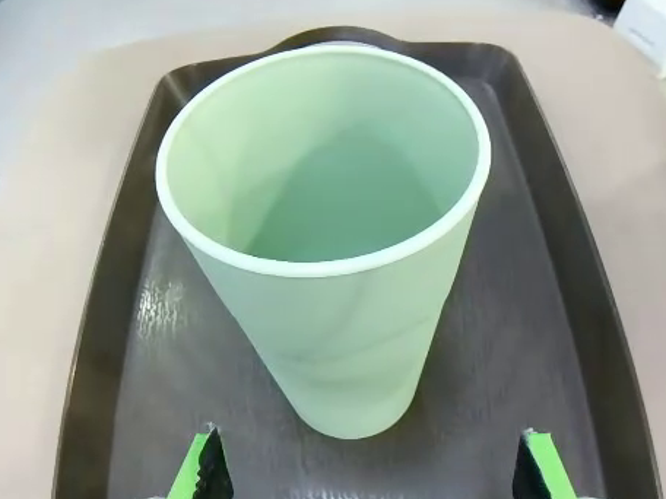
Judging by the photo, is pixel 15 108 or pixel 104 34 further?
pixel 104 34

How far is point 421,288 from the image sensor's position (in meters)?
0.129

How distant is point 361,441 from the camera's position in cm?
24.0

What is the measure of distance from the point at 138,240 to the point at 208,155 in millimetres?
189

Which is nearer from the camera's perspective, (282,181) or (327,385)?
(327,385)

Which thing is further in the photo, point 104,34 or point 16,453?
point 104,34

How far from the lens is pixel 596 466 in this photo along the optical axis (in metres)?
0.219

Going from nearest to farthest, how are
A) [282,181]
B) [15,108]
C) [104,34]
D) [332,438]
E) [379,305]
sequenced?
[379,305]
[282,181]
[332,438]
[15,108]
[104,34]

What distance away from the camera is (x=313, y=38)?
410 millimetres

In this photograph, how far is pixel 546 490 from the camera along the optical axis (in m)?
0.100

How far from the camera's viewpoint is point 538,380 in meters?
0.250

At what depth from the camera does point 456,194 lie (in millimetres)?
153

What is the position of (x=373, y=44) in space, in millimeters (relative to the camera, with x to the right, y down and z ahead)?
(31, -167, 409)

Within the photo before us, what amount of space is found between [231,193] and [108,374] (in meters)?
0.156

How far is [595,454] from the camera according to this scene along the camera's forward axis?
0.730 feet

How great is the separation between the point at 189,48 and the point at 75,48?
88.14 inches

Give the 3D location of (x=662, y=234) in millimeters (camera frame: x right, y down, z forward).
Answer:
(218, -14, 305)

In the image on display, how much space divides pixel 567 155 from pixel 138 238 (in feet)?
0.986

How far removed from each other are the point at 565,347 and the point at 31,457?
30.5 cm

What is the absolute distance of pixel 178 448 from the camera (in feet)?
0.808

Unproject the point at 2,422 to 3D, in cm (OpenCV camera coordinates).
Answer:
(-20.3, 9.9, 26.6)

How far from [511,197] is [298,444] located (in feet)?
0.659

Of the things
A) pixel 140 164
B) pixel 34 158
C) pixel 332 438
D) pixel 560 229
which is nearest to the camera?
pixel 332 438
